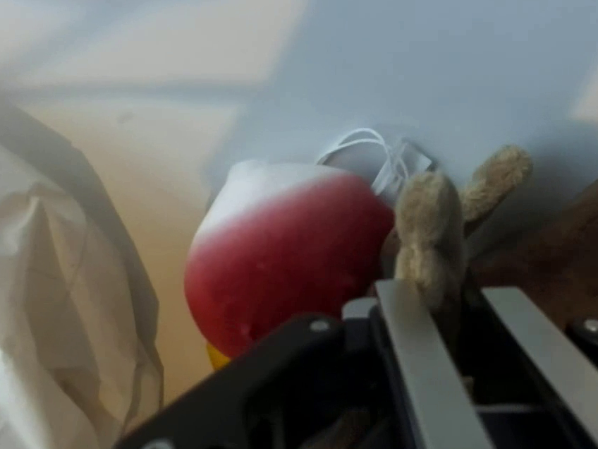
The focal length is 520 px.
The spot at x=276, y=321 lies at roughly 17.9 cm from the camera.
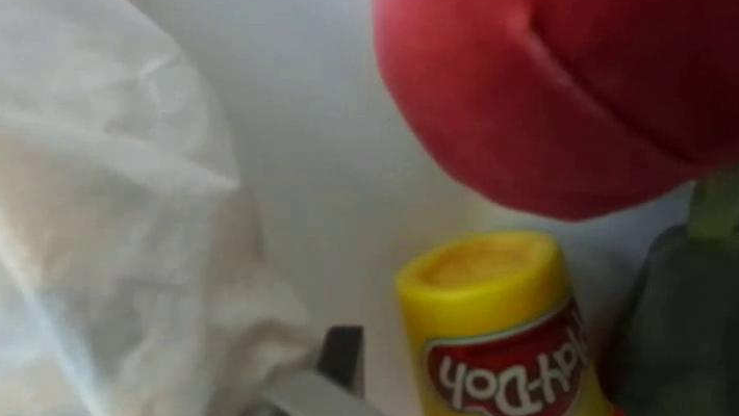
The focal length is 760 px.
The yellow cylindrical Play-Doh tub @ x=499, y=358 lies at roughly 15.2 cm from the camera.
